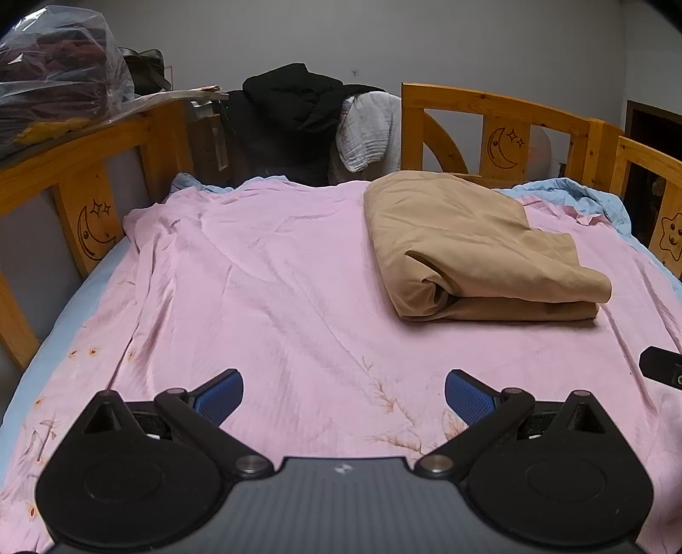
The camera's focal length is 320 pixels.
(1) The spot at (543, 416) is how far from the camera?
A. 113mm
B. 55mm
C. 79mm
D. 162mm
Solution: C.
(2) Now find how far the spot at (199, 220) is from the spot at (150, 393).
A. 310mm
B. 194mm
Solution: A.
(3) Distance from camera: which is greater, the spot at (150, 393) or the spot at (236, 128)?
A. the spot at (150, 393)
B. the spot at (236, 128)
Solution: B.
